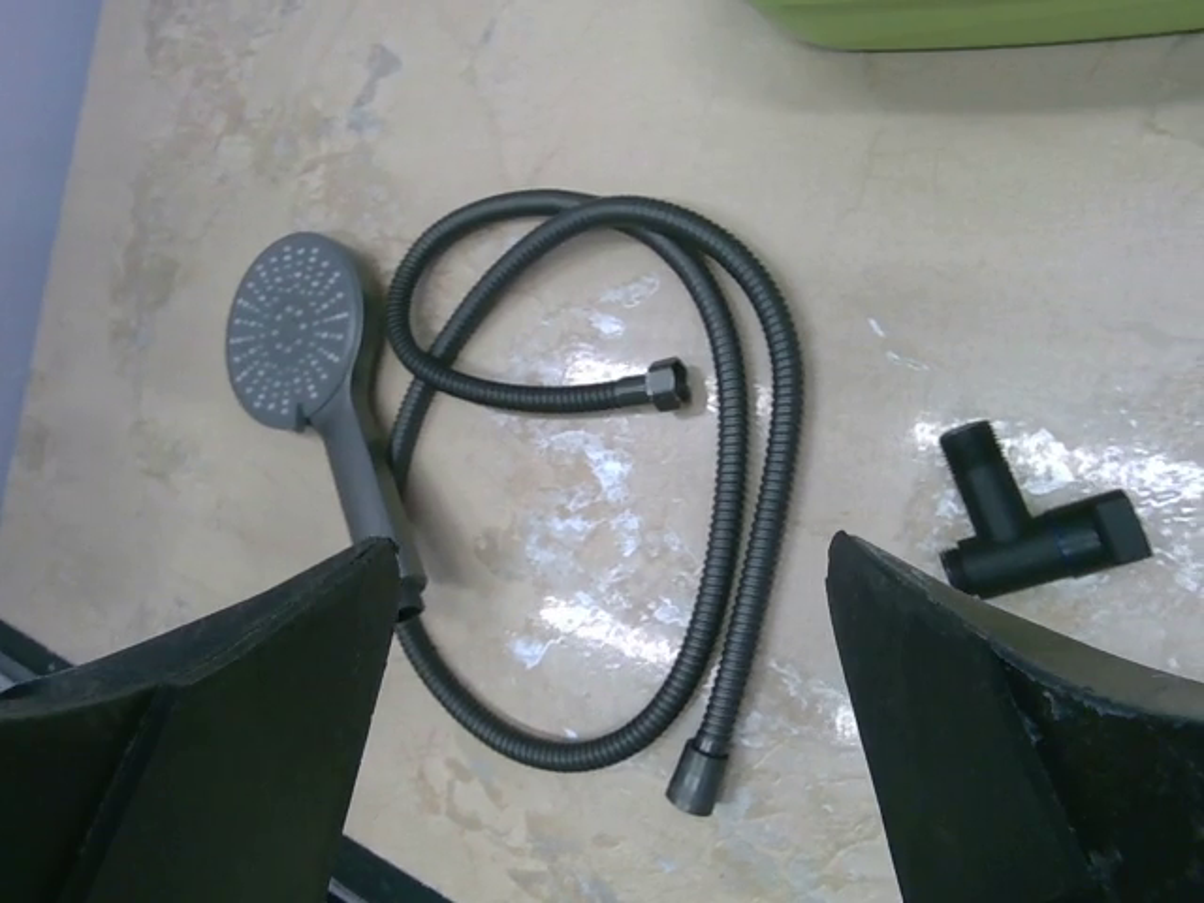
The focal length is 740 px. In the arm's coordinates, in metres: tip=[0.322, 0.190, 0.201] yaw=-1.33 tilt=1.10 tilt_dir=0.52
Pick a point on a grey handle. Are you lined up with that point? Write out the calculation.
Grey handle: pixel (373, 512)
Going straight down, the gripper lands at: (822, 564)
Offset right in the picture ~ -0.215 m
Offset up in the picture ~ 0.027 m
Picture right, in the arm's axes = (cos(yaw), sin(yaw)) = (cos(-1.33), sin(-1.33)) = (0.238, -0.971)
Picture up, in the arm's axes = (-sin(yaw), cos(yaw)) = (0.971, 0.238)
Move = offset right * picture right + offset up * picture up = -0.215 * (0.238, -0.971) + 0.027 * (0.971, 0.238) = (-0.025, 0.215) m
Goal = tip + move = (0.322, 0.190) + (-0.025, 0.215) = (0.297, 0.405) m
Length of the move = sqrt((-0.025)**2 + 0.215**2) = 0.216 m
Lined up (within 0.02 m)? 0.216 >= 0.02, so no
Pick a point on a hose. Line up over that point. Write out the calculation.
Hose: pixel (687, 239)
Going straight down, the gripper lands at: (822, 564)
Offset right in the picture ~ -0.049 m
Offset up in the picture ~ 0.145 m
Picture right, in the arm's axes = (cos(yaw), sin(yaw)) = (cos(-1.33), sin(-1.33)) = (0.238, -0.971)
Picture up, in the arm's axes = (-sin(yaw), cos(yaw)) = (0.971, 0.238)
Move = offset right * picture right + offset up * picture up = -0.049 * (0.238, -0.971) + 0.145 * (0.971, 0.238) = (0.129, 0.082) m
Goal = tip + move = (0.322, 0.190) + (0.129, 0.082) = (0.451, 0.272) m
Length of the move = sqrt(0.129**2 + 0.082**2) = 0.153 m
Lined up to begin with (within 0.02 m)? 0.153 >= 0.02, so no
